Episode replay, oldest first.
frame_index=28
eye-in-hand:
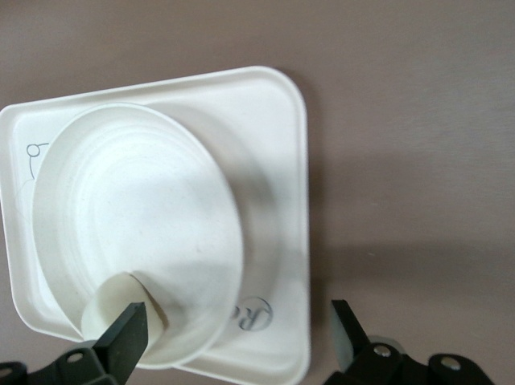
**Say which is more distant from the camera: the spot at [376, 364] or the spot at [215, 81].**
the spot at [215, 81]

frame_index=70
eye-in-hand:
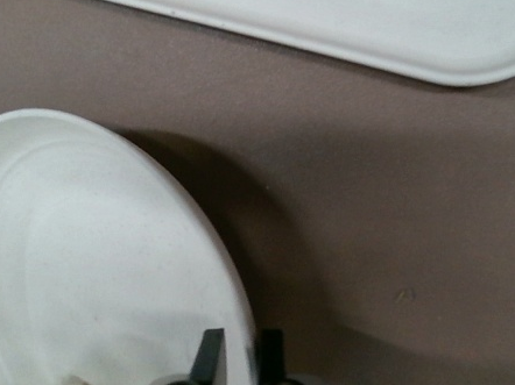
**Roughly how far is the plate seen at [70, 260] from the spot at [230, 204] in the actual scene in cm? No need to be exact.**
9 cm

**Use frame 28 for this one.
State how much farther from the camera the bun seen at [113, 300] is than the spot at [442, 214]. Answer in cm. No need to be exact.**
6 cm

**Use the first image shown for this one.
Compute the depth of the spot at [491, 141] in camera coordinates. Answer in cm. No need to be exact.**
17 cm

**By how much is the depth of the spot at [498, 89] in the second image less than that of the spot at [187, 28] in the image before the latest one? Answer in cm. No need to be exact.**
9 cm

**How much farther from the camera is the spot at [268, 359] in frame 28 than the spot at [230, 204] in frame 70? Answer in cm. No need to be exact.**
4 cm

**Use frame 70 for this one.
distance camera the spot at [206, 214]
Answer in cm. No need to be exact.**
19 cm

